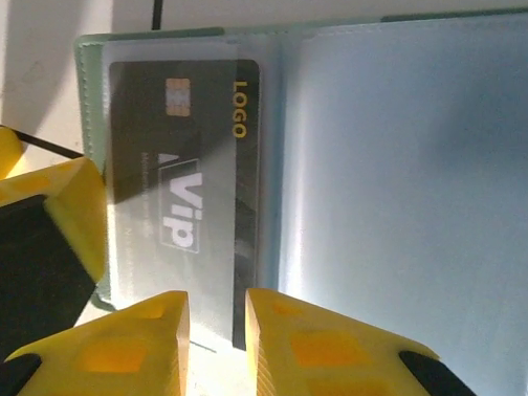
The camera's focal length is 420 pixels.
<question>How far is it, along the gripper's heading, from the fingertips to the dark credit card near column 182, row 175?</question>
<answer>The approach-axis offset between the TCP and the dark credit card near column 182, row 175 is 44 mm.</answer>
